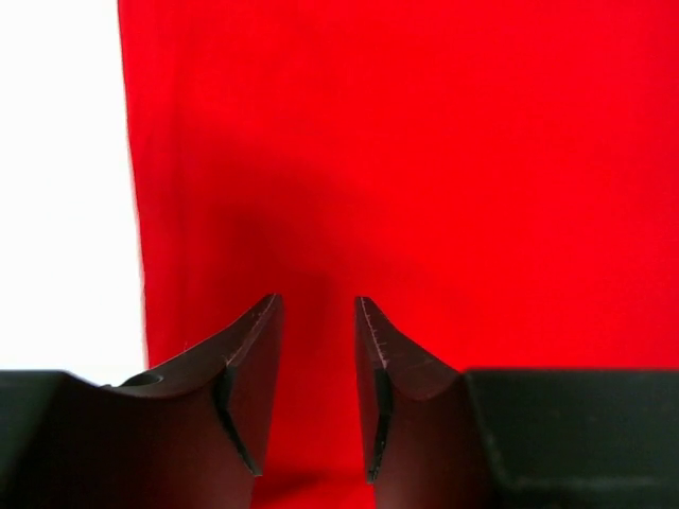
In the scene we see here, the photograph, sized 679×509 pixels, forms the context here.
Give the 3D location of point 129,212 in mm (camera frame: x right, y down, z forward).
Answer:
(-84, -19, 173)

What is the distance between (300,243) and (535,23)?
12.6cm

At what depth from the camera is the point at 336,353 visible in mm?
190

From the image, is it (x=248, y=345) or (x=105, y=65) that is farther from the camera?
(x=105, y=65)

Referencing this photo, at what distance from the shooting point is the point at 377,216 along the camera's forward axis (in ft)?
0.578

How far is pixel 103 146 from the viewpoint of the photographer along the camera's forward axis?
0.164 metres

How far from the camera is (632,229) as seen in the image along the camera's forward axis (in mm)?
188

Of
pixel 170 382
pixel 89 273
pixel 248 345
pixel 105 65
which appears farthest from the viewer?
pixel 89 273

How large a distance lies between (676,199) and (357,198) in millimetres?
144

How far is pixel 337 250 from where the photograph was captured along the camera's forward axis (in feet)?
0.589

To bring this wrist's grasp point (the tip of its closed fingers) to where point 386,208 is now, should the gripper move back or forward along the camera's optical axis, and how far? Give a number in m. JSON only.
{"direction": "forward", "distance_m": 0.026}

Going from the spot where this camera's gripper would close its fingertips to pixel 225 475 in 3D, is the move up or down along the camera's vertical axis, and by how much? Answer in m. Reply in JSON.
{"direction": "down", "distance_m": 0.025}

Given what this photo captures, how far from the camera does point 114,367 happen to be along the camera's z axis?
0.195 m

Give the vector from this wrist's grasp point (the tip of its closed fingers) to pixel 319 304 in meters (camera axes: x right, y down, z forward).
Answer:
(0.000, 0.004, 0.035)

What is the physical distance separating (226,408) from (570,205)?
17.2cm

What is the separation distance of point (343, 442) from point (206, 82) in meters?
0.170

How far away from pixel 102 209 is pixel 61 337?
66mm

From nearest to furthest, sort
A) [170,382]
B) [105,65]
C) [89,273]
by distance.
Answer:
1. [170,382]
2. [105,65]
3. [89,273]

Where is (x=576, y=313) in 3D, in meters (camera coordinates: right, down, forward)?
(0.117, 0.026, 0.198)

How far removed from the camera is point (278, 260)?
0.180m

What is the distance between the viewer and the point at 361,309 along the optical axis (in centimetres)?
12.9

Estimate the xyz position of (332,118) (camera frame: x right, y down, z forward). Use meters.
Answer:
(0.000, -0.054, 0.160)

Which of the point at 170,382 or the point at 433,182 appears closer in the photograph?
the point at 170,382

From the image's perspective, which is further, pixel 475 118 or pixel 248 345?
pixel 475 118

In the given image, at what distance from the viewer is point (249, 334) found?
0.105m

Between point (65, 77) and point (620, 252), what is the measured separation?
24.6cm

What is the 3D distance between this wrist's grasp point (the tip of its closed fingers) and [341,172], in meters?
0.055
